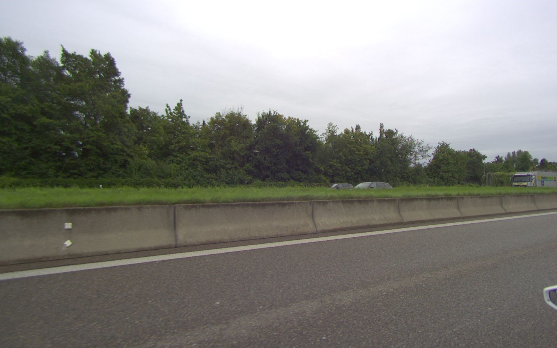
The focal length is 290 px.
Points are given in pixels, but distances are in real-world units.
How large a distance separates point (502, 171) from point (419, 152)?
32.3 m

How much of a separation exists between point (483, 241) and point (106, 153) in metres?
34.9

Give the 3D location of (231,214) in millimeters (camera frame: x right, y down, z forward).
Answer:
(-1122, 840, 6541)

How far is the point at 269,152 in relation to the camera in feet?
136

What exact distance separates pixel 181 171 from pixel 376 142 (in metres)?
38.1

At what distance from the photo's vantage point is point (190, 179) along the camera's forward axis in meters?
34.9

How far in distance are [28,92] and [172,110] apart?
15175 millimetres

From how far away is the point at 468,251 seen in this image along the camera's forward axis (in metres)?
5.80

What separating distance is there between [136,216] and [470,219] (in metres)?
10.5

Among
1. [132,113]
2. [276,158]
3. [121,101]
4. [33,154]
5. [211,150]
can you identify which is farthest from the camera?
[132,113]

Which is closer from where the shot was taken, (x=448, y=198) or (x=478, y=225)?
(x=478, y=225)

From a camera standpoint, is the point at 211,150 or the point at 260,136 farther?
the point at 211,150

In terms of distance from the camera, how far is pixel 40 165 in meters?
28.0

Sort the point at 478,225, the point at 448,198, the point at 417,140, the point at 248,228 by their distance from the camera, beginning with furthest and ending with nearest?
the point at 417,140, the point at 448,198, the point at 478,225, the point at 248,228

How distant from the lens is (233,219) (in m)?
6.49

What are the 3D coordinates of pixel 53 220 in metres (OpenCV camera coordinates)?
(-3.86, 0.72, 4.85)

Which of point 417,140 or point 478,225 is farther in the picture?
point 417,140

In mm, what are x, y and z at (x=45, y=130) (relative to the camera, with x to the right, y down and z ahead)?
(-24321, -4532, 29575)

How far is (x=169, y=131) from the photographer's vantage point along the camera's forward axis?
4094 centimetres

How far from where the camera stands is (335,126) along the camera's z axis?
2022 inches

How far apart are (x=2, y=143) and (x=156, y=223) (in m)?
31.7

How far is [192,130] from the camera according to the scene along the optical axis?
37686mm

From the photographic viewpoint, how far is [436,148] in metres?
71.6
